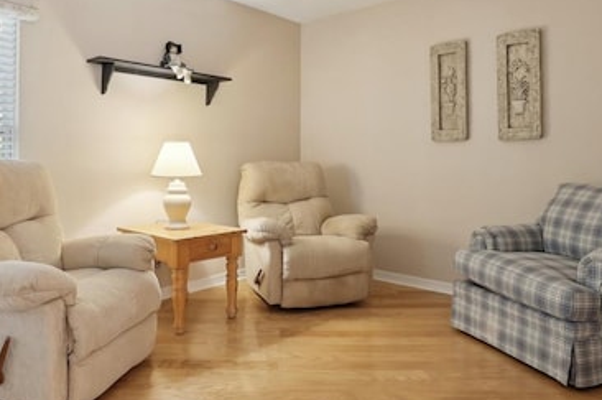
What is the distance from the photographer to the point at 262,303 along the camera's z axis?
149 inches

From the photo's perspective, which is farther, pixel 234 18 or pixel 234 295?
pixel 234 18

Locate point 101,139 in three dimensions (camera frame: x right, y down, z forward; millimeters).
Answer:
(-1340, -408, 3376)

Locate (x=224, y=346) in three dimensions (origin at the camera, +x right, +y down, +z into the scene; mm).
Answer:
(-432, 803, 2926)

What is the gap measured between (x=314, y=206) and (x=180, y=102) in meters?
1.37

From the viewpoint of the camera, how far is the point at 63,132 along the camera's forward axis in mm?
3162

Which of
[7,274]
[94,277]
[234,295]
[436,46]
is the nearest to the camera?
[7,274]

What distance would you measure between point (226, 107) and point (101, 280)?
2228 millimetres

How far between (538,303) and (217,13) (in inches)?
120

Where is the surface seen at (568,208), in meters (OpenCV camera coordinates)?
(1.57, 0.04, 3.29)

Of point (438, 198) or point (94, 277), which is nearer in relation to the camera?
point (94, 277)

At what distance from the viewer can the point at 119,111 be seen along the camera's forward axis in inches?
137

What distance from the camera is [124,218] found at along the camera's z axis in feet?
11.7

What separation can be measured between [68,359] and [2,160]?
3.65 ft

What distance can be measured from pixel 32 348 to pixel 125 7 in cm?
241

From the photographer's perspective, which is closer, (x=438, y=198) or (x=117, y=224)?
(x=117, y=224)

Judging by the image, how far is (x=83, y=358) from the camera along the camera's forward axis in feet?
6.78

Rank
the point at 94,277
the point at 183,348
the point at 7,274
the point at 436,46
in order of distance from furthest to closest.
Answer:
the point at 436,46
the point at 183,348
the point at 94,277
the point at 7,274

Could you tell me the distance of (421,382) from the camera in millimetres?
2560

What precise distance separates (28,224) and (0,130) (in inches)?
28.1

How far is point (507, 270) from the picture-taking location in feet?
9.48

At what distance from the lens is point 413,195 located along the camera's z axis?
434 centimetres

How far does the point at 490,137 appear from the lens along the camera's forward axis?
155 inches
